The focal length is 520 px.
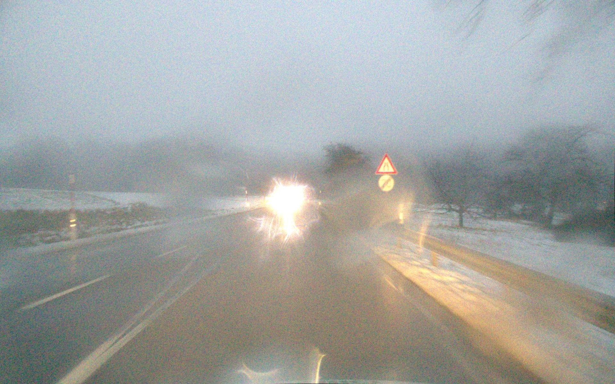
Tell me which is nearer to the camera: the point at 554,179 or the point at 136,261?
the point at 136,261

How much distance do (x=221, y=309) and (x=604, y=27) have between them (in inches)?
227

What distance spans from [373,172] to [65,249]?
34.2ft

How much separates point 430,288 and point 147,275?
17.0ft

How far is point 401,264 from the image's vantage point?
10.7 m

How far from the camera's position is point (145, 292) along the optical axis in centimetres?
792

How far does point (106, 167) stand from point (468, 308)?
49.6 feet

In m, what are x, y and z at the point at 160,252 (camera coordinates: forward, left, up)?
(13.30, 3.90, -1.57)

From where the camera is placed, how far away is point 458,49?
574cm

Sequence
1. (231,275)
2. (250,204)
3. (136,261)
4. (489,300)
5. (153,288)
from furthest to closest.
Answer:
(250,204) → (136,261) → (231,275) → (153,288) → (489,300)

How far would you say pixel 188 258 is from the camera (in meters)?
12.2

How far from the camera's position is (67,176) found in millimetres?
17913

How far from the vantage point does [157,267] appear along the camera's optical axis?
10.6 m

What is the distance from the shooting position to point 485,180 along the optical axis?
44.9 meters

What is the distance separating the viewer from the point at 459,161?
148ft

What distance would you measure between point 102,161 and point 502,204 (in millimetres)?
33459

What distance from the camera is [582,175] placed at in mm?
51760

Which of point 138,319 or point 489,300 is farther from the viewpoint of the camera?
point 489,300

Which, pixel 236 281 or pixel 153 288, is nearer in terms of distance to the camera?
pixel 153 288

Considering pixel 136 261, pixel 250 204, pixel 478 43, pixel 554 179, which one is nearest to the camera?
pixel 478 43

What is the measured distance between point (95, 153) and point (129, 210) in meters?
15.8

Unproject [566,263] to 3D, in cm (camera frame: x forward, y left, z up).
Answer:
(1218, -599, -167)

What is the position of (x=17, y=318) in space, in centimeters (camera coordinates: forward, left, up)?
(638, 364, -153)
